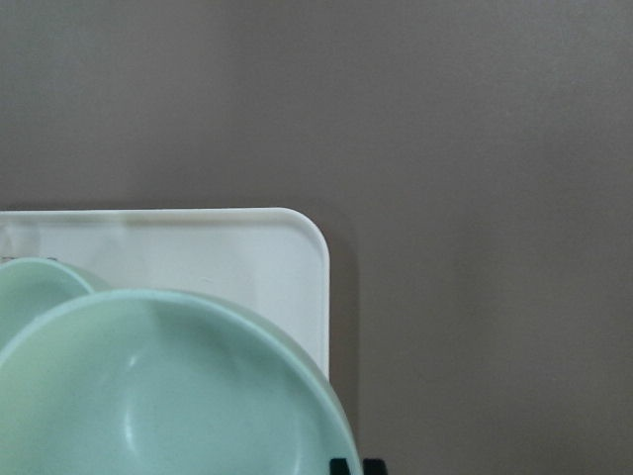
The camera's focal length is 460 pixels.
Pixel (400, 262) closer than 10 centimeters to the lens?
No.
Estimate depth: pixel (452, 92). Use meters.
0.279
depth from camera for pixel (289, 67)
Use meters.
0.309
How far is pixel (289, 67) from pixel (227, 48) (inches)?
1.9
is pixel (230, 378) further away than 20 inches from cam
No.
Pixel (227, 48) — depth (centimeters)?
32.1
